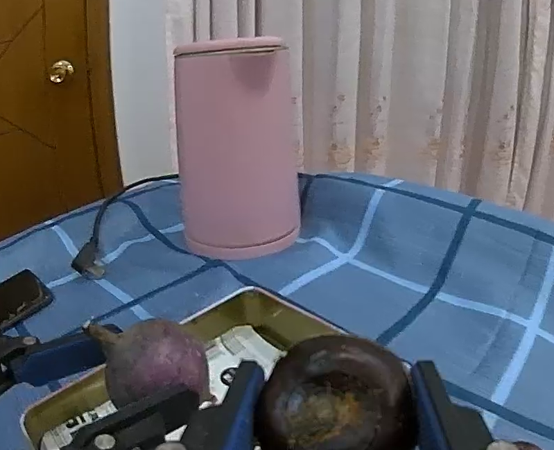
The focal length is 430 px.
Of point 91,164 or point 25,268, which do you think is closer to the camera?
point 25,268

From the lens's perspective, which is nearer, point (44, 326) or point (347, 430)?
point (347, 430)

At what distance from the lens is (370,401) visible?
3.72 inches

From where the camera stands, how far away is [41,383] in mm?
162

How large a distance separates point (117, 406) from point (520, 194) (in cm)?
162.6

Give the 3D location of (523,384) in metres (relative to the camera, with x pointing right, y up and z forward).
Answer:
(0.181, -0.117, 0.260)

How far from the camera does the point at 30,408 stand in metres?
0.21

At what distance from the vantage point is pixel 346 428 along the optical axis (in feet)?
0.30

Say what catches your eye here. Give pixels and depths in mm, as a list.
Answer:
- dark brown round fruit (336, 412): 94 mm

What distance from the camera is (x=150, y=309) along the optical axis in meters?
0.37

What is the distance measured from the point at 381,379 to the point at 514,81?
142.7 cm

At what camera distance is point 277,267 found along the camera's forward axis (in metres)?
0.43

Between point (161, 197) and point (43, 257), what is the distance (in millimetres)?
187

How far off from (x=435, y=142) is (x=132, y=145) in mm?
906

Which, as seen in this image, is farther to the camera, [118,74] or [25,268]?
[118,74]

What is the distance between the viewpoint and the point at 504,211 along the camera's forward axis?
1.335ft

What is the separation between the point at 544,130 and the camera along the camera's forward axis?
1.35 m

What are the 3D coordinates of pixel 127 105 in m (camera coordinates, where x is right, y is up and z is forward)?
(-0.404, 0.324, 1.063)
